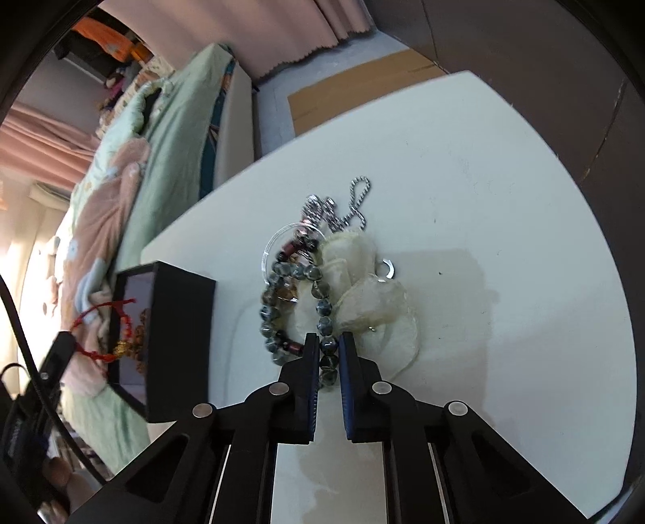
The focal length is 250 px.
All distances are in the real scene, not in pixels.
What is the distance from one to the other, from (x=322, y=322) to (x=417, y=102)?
0.176 m

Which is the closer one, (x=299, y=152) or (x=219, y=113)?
(x=299, y=152)

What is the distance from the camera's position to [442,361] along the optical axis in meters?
0.109

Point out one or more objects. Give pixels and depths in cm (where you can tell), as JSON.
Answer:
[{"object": "black box", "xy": [177, 335], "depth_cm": 15.2}, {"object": "red cord bracelet", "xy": [101, 323]}, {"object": "silver chain", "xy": [357, 202]}, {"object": "grey bead bracelet", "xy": [270, 310]}, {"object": "clear ring", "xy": [268, 246]}, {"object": "white table", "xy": [484, 181], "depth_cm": 11.7}]

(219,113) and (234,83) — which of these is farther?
(234,83)

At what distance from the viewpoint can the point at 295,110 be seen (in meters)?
0.905

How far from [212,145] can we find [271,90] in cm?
82.2

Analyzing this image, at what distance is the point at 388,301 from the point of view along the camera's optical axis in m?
0.118

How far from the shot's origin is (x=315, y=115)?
83.9cm

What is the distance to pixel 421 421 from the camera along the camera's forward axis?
62 mm

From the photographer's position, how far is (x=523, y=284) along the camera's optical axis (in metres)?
0.098

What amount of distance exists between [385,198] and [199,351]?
0.172 m

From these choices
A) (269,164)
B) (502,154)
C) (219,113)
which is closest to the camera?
(502,154)

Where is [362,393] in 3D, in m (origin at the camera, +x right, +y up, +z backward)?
(0.012, -0.040, -0.079)

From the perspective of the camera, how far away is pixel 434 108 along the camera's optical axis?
141 millimetres

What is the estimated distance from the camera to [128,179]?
0.388 metres

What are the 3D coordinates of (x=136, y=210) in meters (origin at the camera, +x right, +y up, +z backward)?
(-0.363, 0.129, -0.359)

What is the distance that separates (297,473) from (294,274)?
130 millimetres
